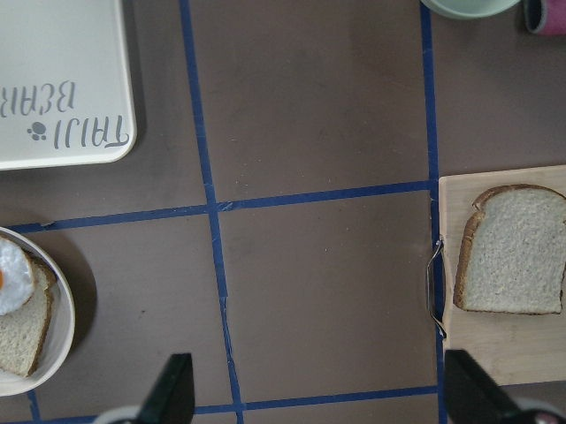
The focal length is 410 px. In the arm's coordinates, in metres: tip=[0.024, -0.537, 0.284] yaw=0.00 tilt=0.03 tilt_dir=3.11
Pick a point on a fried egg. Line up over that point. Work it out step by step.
Fried egg: pixel (16, 280)
Spot straight below the gripper: (304, 236)
Gap right in the image ~ -0.306 m
Gap up in the image ~ -0.039 m
Image right, in the arm's axes = (cos(yaw), sin(yaw)) = (cos(0.00), sin(0.00)) = (1.000, 0.000)
Image up, in the arm's axes = (-sin(yaw), cos(yaw)) = (0.000, 1.000)
Move = gap right * image right + gap up * image up = -0.306 * (1.000, 0.000) + (-0.039) * (0.000, 1.000) = (-0.306, -0.039) m
Goal = tip + move = (0.024, -0.537) + (-0.306, -0.039) = (-0.282, -0.576) m
Distance to move = sqrt((-0.306)**2 + (-0.039)**2) = 0.308 m
Lined up already (within 0.02 m)? 0.308 >= 0.02, so no
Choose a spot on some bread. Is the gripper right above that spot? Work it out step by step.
Bread: pixel (511, 261)
Spot straight below the gripper: (304, 236)
Gap right in the image ~ 0.210 m
Gap up in the image ~ -0.026 m
Image right, in the arm's axes = (cos(yaw), sin(yaw)) = (cos(0.00), sin(0.00)) = (1.000, 0.000)
Image up, in the arm's axes = (-sin(yaw), cos(yaw)) = (0.000, 1.000)
Move = gap right * image right + gap up * image up = 0.210 * (1.000, 0.000) + (-0.026) * (0.000, 1.000) = (0.210, -0.026) m
Goal = tip + move = (0.024, -0.537) + (0.210, -0.026) = (0.234, -0.563) m
Distance to move = sqrt(0.210**2 + (-0.026)**2) = 0.212 m
Lined up (within 0.02 m)? 0.212 >= 0.02, so no
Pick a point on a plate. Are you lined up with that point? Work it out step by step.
Plate: pixel (62, 326)
Spot straight below the gripper: (304, 236)
Gap right in the image ~ -0.271 m
Gap up in the image ~ -0.097 m
Image right, in the arm's axes = (cos(yaw), sin(yaw)) = (cos(0.00), sin(0.00)) = (1.000, 0.000)
Image up, in the arm's axes = (-sin(yaw), cos(yaw)) = (0.000, 1.000)
Move = gap right * image right + gap up * image up = -0.271 * (1.000, 0.000) + (-0.097) * (0.000, 1.000) = (-0.271, -0.097) m
Goal = tip + move = (0.024, -0.537) + (-0.271, -0.097) = (-0.247, -0.634) m
Distance to move = sqrt((-0.271)**2 + (-0.097)**2) = 0.288 m
Lined up (within 0.02 m)? 0.288 >= 0.02, so no
